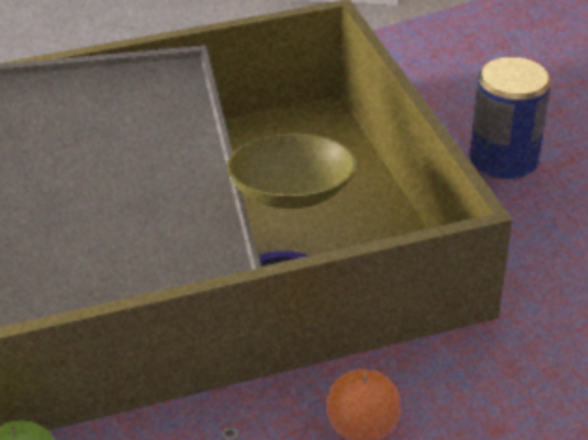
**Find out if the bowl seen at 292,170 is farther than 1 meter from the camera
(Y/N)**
Y

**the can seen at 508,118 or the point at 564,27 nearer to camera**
the can seen at 508,118

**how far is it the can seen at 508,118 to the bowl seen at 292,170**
0.23 meters

